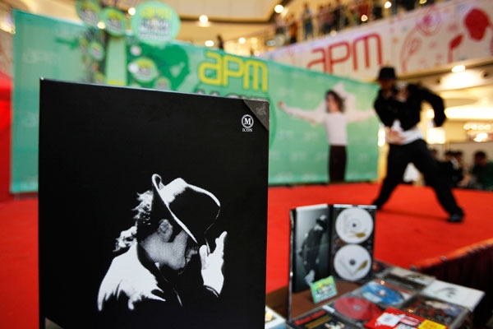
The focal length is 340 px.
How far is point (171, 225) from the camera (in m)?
0.608
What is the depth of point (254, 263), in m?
0.652
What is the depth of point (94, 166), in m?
0.570
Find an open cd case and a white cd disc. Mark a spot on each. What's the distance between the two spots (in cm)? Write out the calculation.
Open cd case: pixel (309, 245), depth ≈ 98.0 cm
White cd disc: pixel (352, 262), depth ≈ 105.9 cm
Offset in the image plane ≈ 16.4 cm
Depth offset = 105.9 − 98.0 = 7.9 cm
Distance = √(offset in the image plane² + depth offset²) = √(16.4² + 7.9²) = 18.2 cm
